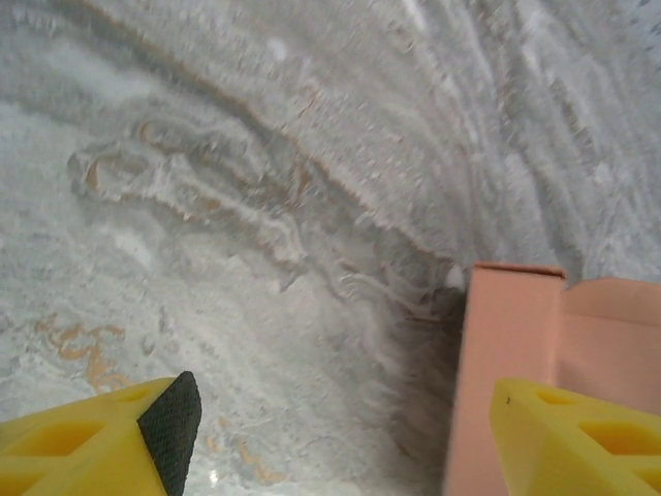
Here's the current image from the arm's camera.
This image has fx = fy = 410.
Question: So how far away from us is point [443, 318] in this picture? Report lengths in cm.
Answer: 26.6 cm.

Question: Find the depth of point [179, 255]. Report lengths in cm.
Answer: 16.5 cm.

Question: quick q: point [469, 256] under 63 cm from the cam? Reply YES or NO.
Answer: YES.

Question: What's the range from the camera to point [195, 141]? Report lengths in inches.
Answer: 6.7 in.

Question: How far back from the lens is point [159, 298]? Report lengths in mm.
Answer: 160 mm.

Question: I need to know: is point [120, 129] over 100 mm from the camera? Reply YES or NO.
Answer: YES.

